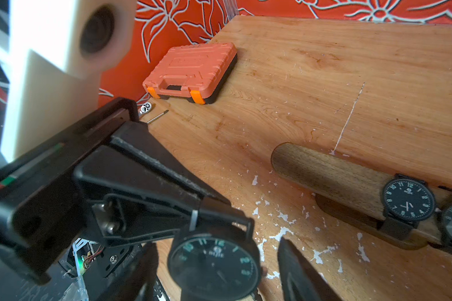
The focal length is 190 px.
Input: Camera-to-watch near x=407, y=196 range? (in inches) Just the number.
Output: 7.6
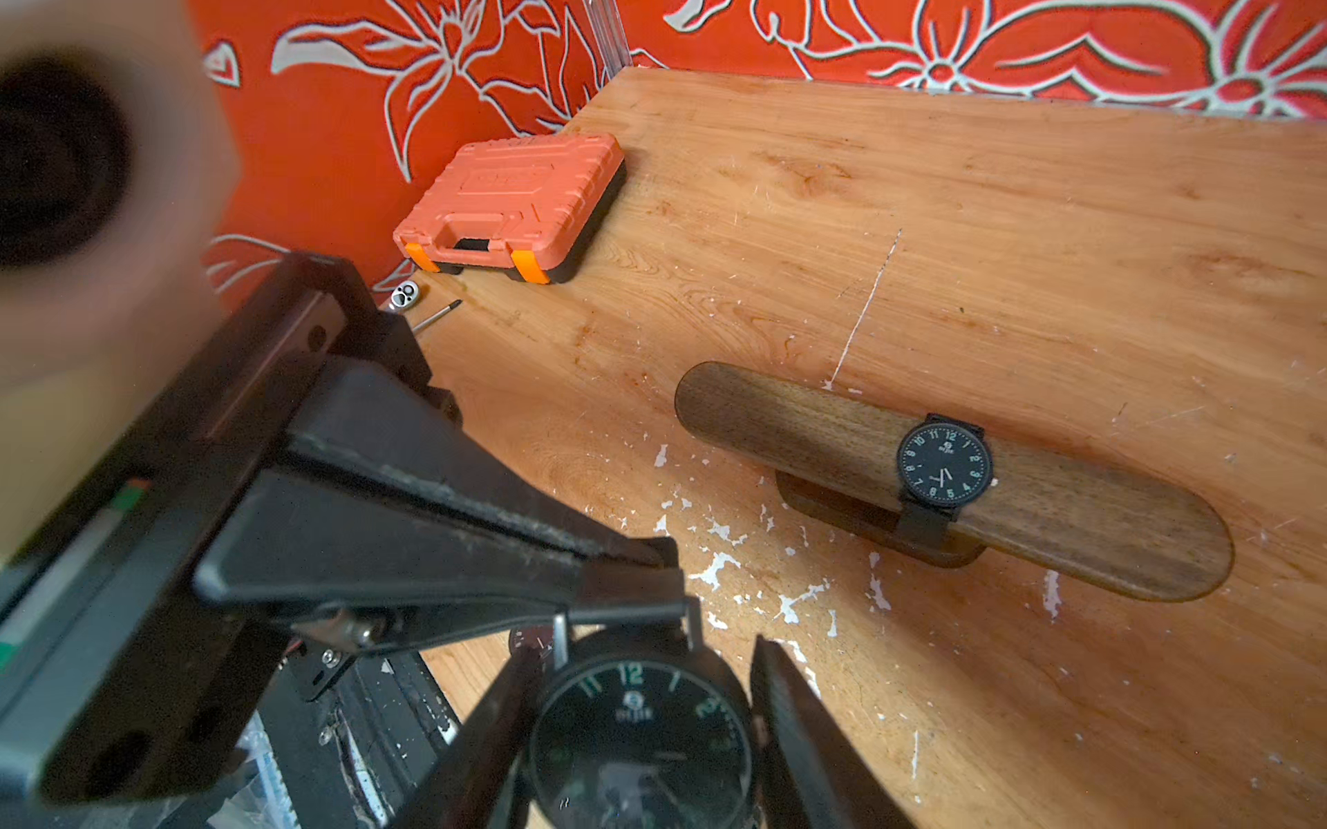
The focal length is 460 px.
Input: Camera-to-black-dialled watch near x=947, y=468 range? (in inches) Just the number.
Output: 8.5
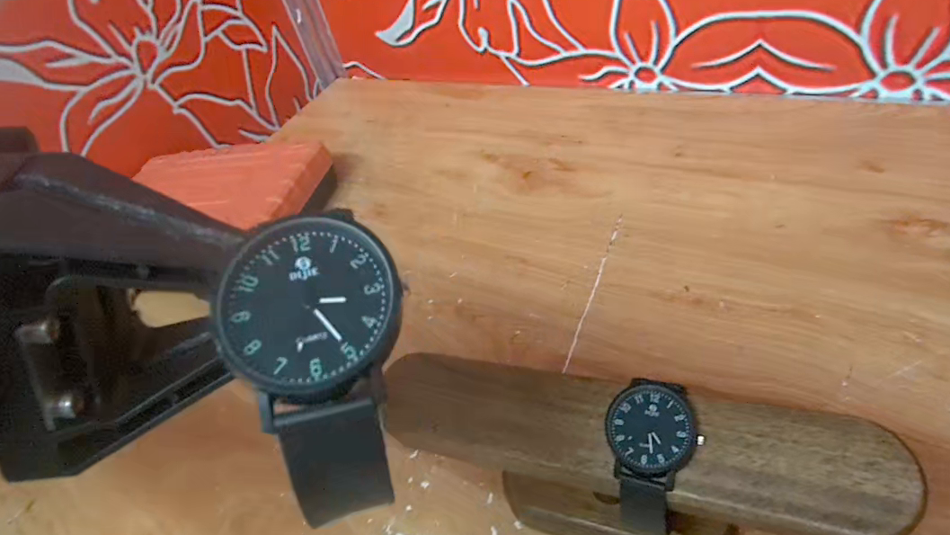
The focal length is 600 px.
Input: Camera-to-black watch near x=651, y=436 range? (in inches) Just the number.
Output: 9.1
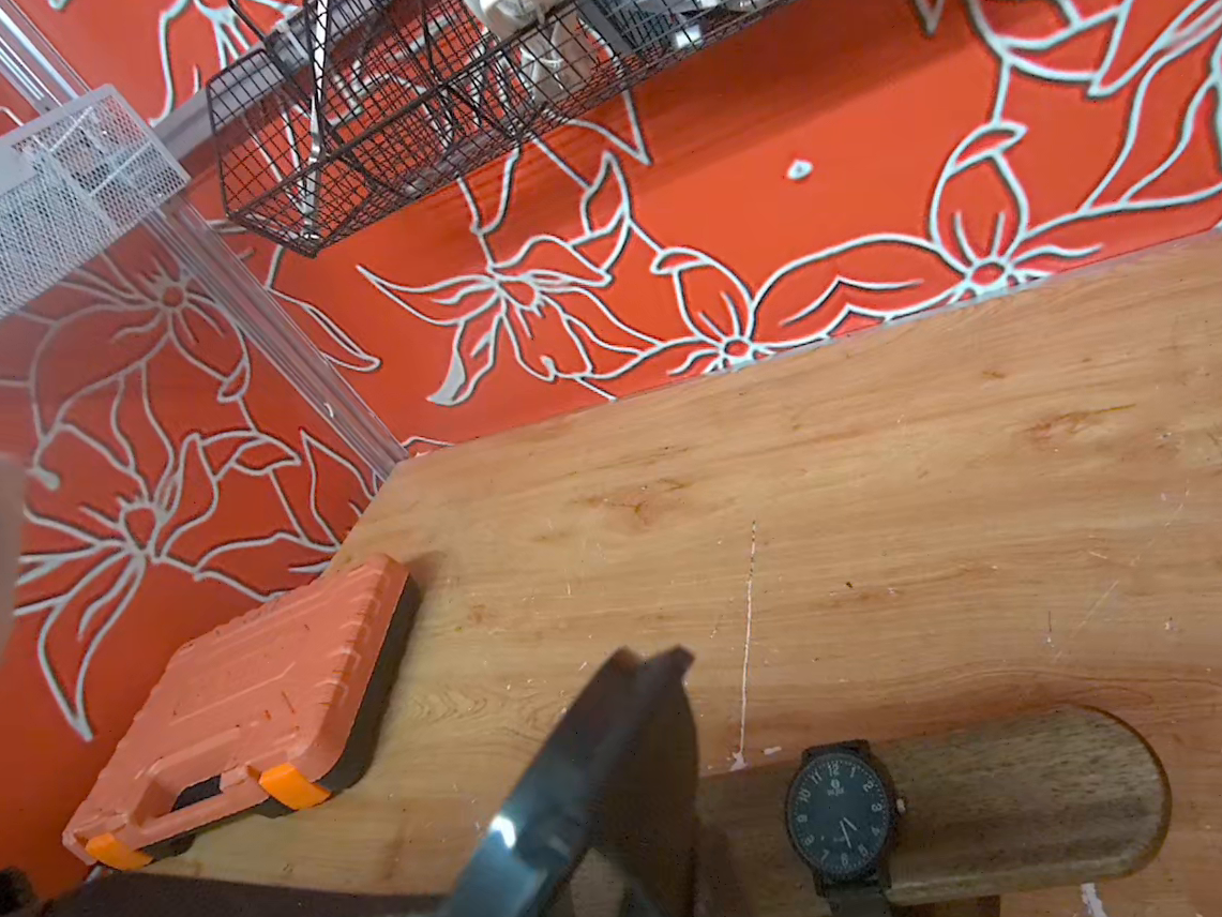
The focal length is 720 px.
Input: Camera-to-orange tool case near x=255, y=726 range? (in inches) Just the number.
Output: 18.5
